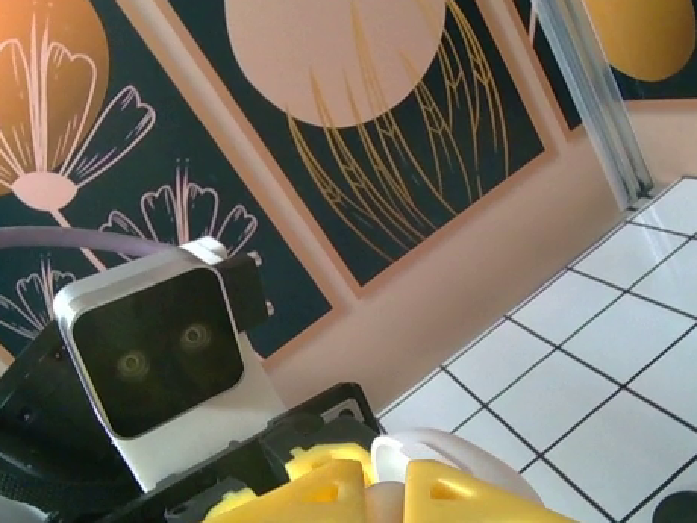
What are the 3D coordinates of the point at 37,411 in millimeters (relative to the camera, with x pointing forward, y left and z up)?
(231, 119, -57)

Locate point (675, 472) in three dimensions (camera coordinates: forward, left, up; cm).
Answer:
(44.0, -24.9, -16.1)

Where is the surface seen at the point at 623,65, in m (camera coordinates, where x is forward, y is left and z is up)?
(0.728, -0.341, 0.242)

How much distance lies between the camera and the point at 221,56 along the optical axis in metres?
0.64

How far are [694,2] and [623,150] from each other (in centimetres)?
24.0

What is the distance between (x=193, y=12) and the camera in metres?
0.63

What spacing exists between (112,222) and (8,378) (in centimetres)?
44.0

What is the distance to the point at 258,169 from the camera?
0.68 m

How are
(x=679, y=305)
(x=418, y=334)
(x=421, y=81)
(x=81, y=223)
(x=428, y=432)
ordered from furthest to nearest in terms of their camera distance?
(x=418, y=334)
(x=421, y=81)
(x=81, y=223)
(x=679, y=305)
(x=428, y=432)

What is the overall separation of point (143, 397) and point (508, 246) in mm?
694

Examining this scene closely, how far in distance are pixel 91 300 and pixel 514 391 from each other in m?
0.53

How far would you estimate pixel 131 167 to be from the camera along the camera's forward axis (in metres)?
0.64

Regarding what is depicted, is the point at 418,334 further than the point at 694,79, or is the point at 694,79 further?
the point at 418,334

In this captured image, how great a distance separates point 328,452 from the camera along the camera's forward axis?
16.4 cm

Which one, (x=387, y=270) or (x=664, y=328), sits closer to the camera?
(x=664, y=328)

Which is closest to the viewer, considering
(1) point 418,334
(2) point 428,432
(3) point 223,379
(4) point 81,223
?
(2) point 428,432

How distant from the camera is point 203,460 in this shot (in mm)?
193

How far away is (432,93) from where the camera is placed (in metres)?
0.72

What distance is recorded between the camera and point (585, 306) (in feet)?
2.15

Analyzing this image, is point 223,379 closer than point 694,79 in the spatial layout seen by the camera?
Yes

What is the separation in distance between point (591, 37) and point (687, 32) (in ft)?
0.45

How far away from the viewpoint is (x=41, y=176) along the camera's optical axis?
61.6 centimetres

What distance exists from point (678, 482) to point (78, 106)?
0.64 metres
